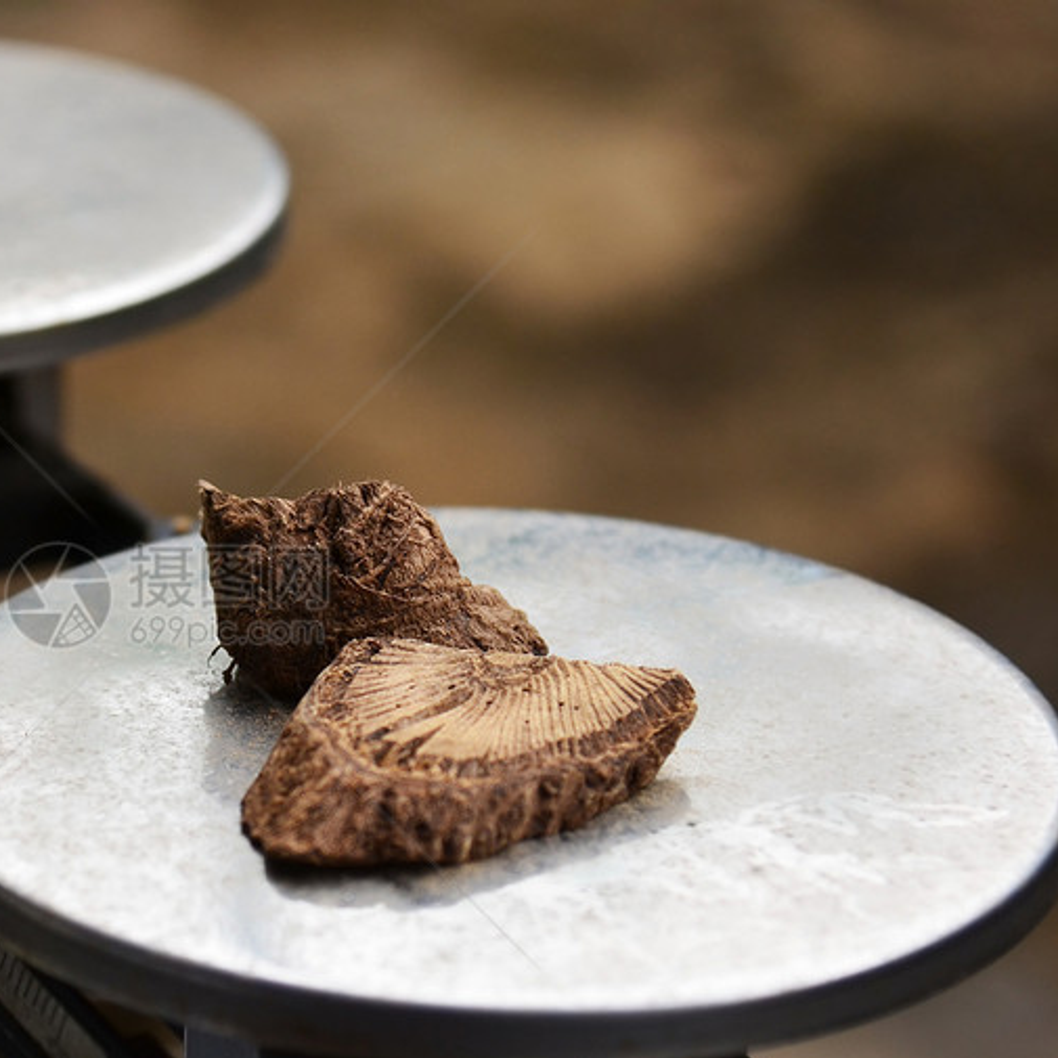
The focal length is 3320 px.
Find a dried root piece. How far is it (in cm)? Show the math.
Pixel: (457, 753)
Opposite edges: (244, 799), (692, 707)
Size in pixels = √((692 - 244)² + (799 - 707)²) = 457 px
Physical size ≈ 5.3 cm
Depth = focal length · physical size / size in pixels = 3320 · 5.3 / 457 = 38.5 cm
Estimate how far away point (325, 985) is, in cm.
36.0
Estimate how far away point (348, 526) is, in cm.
40.7
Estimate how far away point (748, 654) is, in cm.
41.4
